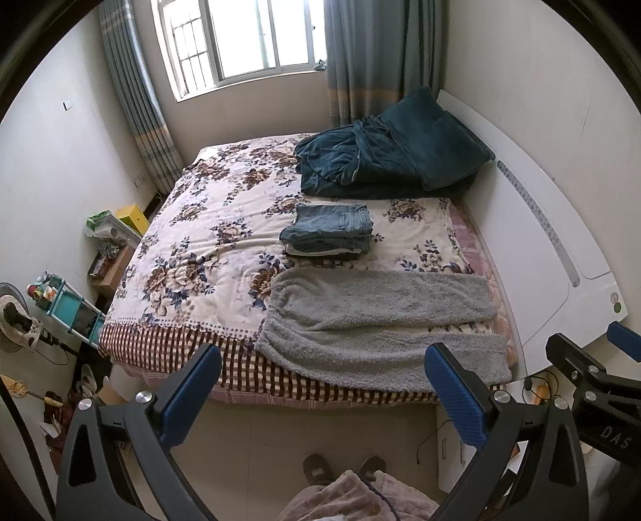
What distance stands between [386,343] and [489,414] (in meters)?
0.695

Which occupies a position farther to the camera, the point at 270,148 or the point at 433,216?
the point at 270,148

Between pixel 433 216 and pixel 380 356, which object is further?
pixel 433 216

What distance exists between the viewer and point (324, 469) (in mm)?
819

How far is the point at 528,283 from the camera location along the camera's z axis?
0.671m

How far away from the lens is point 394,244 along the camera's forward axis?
3.175ft

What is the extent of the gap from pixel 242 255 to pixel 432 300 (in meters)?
0.756

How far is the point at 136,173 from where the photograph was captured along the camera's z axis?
5.737 feet

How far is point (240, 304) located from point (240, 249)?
270mm

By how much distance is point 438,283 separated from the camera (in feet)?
2.729

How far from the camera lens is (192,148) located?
6.199 feet

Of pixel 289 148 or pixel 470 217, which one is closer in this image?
pixel 470 217

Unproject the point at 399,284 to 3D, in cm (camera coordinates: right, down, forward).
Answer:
(28.1, 3.9, 84.9)

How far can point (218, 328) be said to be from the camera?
79.0 centimetres

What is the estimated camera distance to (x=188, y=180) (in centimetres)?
142.0

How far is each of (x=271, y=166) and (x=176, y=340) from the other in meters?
1.114

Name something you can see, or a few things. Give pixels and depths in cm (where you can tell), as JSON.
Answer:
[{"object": "bed", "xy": [180, 241], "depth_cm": 107.0}, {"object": "white headboard", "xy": [533, 249]}, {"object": "grey fleece pants", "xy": [373, 321], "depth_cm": 75.9}, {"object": "dark teal blanket", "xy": [385, 160], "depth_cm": 107.6}]

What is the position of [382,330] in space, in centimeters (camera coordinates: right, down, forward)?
(19.8, 18.3, 75.0)
